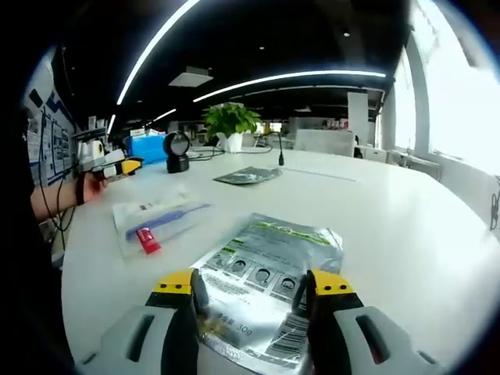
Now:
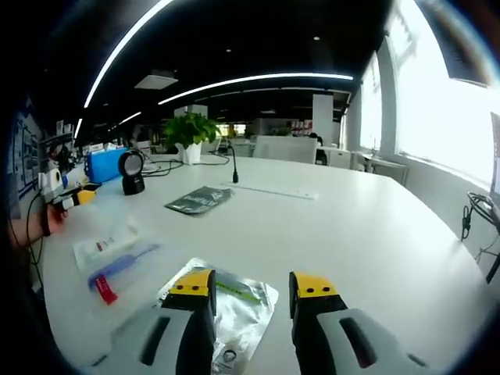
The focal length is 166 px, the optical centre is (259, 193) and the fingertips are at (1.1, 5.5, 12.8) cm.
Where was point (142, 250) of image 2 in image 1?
[194, 207]
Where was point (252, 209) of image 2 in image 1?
[300, 184]
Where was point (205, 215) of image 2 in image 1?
[255, 186]
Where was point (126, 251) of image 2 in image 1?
[175, 208]
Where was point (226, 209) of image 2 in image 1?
[275, 183]
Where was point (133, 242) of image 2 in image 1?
[182, 203]
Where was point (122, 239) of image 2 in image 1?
[169, 201]
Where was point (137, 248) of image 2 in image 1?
[187, 206]
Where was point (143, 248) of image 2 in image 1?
[194, 205]
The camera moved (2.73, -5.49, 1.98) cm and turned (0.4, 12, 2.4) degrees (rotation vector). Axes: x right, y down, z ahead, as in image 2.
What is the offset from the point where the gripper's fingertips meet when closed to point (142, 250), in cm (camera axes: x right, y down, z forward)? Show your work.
In image 1: (194, 207)
Lens distortion: too large to triangulate
Estimated depth ≈ 18.9 cm
Right of the camera ≈ -17.3 cm
Down from the camera ≈ 8.5 cm
Offset = (right, down, depth) - fingertips = (-17.3, 8.5, 18.9) - (1.1, 5.5, 12.8) = (-18.4, 3.0, 6.1) cm
Between the fingers? no
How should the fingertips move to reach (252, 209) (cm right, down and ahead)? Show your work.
In image 1: (300, 184)
Lens distortion: small
With the camera's turn undone = (300, 184) rotated by (-0.4, -12, -2.4) degrees = (264, 184)
Shift in y = 184 - 209 = -25 px
Pixels from centre = 184 - 193 = -9 px
Depth = (focal length × move down - pixels from centre × move ahead) / shift = (166 × (-5.49) - (-9) × 1.98) / (-25) = (-911.34 - (-17.82)) / (-25) = -893.52 / (-25) = 35.7 cm
Right of the camera ≈ -1.5 cm
Down from the camera ≈ 3.6 cm
Offset = (right, down, depth) - fingertips = (-1.5, 3.6, 35.7) - (1.1, 5.5, 12.8) = (-2.6, -1.9, 22.9) cm
Between the fingers? no
